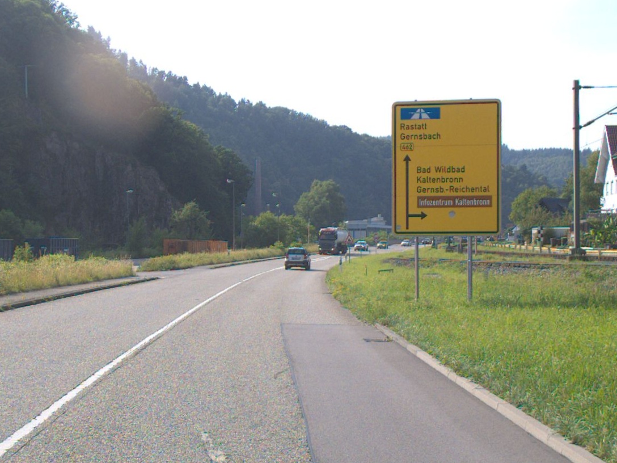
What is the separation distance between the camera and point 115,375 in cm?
1118

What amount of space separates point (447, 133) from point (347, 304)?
7.17 meters

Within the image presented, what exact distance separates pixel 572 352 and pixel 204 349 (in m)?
5.77

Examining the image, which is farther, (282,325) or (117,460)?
(282,325)

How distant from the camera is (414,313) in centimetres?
1920

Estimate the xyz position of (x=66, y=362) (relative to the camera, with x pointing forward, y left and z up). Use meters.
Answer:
(12.36, 3.32, -1.71)

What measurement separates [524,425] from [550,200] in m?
13.7

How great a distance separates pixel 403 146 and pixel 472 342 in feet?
29.6

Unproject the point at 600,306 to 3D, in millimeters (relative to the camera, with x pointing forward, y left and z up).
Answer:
(17895, -5606, -1368)

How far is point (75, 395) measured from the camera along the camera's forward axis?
31.6 ft

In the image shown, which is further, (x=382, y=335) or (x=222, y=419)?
(x=382, y=335)

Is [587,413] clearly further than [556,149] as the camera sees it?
No

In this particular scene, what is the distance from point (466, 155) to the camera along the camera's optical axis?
21615 mm

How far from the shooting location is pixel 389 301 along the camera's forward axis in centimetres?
2260

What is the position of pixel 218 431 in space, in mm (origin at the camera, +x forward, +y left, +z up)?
(7930, 785, -1661)

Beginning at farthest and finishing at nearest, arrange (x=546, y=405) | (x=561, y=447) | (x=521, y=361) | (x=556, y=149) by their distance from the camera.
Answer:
(x=556, y=149) > (x=521, y=361) > (x=546, y=405) > (x=561, y=447)

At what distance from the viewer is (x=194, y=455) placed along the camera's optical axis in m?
6.98

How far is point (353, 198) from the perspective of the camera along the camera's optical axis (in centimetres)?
2185

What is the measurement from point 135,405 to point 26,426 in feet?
4.45

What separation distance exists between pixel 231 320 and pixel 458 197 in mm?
5963

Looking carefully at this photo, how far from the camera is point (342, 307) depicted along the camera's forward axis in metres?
26.3

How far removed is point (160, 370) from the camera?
1189cm

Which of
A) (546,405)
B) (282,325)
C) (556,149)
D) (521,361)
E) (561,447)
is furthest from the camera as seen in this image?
(556,149)
